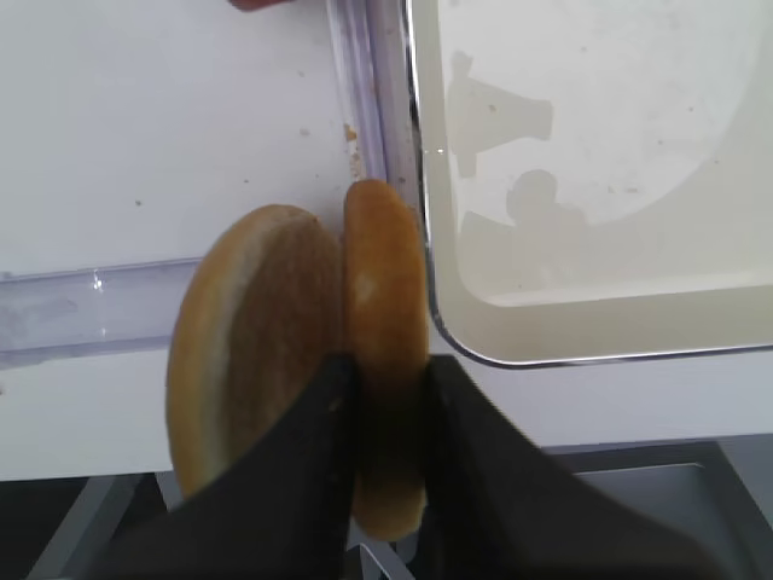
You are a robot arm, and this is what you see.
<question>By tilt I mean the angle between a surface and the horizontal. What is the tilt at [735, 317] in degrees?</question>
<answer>73°.</answer>
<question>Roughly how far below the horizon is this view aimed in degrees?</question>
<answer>61°.</answer>
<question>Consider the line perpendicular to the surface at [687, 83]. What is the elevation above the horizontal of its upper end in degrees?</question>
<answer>89°.</answer>
